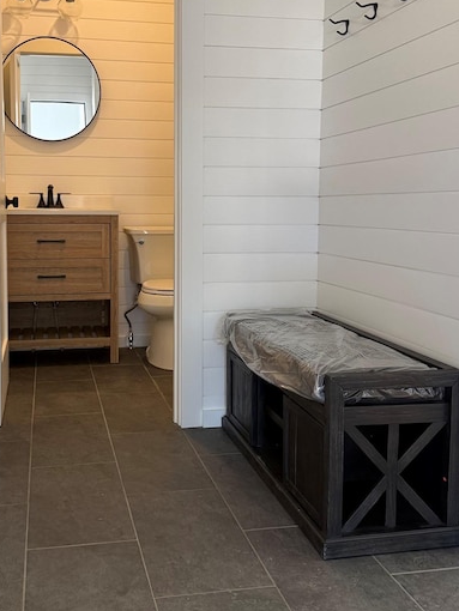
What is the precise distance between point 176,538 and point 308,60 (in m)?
1.98

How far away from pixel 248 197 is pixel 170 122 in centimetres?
173

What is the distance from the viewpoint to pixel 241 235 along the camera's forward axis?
2943mm

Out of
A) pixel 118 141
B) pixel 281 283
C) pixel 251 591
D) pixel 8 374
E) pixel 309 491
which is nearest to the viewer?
pixel 251 591

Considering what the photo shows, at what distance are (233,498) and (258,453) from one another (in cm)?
30

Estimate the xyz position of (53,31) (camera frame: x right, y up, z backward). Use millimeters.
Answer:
(-1075, 1673, -4130)

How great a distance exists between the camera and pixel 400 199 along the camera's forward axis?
2.31 meters

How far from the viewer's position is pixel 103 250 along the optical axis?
3.90 meters

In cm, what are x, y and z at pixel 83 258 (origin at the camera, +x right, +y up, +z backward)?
(-82, 27, -388)

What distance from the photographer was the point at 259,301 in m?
3.02

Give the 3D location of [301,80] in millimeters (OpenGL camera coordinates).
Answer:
(304, 951, -2924)

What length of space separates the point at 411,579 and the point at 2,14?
12.4ft

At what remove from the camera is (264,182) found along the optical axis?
294 centimetres

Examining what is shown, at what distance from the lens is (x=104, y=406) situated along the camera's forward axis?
10.7 feet

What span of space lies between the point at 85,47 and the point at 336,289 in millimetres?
2428

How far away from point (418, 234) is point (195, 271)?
1.01 meters

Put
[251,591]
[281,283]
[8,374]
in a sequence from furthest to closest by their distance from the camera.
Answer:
[8,374] > [281,283] > [251,591]

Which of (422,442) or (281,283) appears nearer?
(422,442)

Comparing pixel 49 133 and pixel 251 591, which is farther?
pixel 49 133

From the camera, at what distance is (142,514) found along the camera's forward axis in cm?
220

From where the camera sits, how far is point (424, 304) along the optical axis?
7.16 ft

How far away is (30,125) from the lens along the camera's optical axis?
419 centimetres

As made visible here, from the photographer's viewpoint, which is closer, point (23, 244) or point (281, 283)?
point (281, 283)
